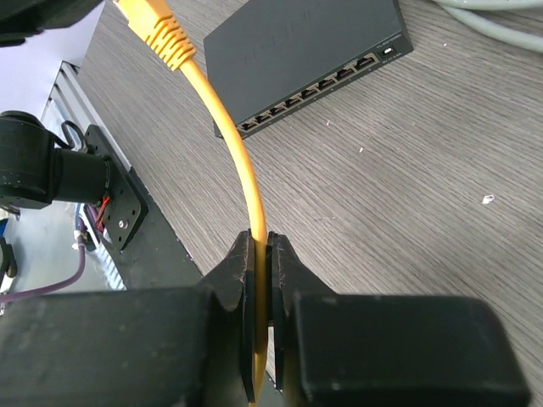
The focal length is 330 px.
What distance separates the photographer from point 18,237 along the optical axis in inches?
25.40

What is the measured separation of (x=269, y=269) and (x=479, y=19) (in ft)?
0.587

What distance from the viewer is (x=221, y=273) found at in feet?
0.317

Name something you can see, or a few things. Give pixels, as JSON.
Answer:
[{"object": "yellow cable", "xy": [247, 181]}]

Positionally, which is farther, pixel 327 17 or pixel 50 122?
pixel 50 122

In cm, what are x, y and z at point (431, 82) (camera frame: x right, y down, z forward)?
(9.6, -7.3, 19.9)

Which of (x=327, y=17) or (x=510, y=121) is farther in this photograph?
(x=327, y=17)

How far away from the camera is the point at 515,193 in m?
0.168

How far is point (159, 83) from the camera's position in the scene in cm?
38.6

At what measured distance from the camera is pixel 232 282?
8.9cm

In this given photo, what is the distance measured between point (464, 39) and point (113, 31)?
47.1cm

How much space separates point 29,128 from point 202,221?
0.659ft

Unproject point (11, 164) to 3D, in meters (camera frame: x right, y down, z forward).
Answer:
(-0.250, -0.037, 0.314)

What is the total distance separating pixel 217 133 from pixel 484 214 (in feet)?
0.640

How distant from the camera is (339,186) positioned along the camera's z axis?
23.0 cm

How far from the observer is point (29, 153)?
1.068 feet

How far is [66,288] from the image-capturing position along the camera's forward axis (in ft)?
1.563

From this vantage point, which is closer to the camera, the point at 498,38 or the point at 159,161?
the point at 498,38
